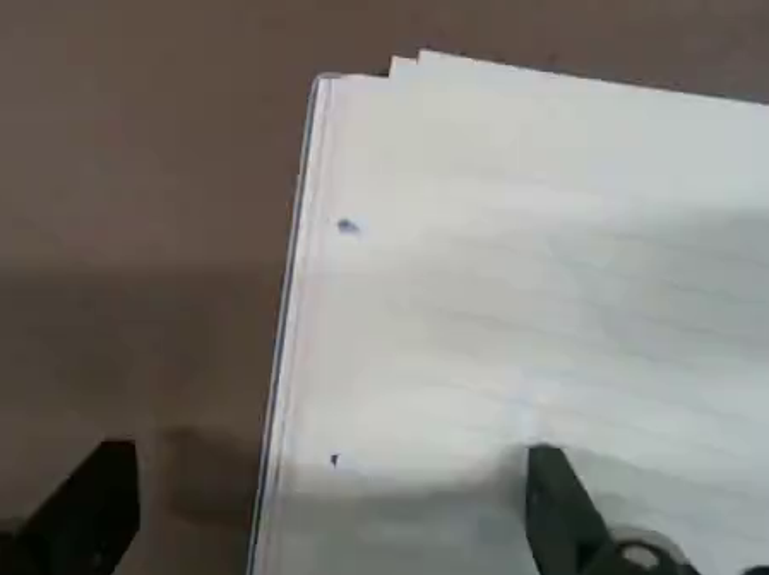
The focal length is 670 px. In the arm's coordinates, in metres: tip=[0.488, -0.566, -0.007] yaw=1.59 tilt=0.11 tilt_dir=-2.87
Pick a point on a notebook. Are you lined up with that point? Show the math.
Notebook: at (651, 281)
Going straight down, the gripper lands at: (336, 454)
Offset right in the image ≈ 0.068 m
Offset up in the image ≈ 0.042 m
Image right, in the arm's axes = (cos(yaw), sin(yaw)) = (cos(1.59), sin(1.59)) = (-0.019, 1.000)
Image up, in the arm's axes = (-sin(yaw), cos(yaw)) = (-1.000, -0.019)
Move = offset right · image right + offset up · image up = 0.068 · (-0.019, 1.000) + 0.042 · (-1.000, -0.019) = (-0.043, 0.067) m
New position = tip + move = (0.488, -0.566) + (-0.043, 0.067) = (0.445, -0.499) m
Length of the move = √((-0.043)² + 0.067²) = 0.080 m
Lined up (within 0.02 m)? 0.080 ≥ 0.02, so no
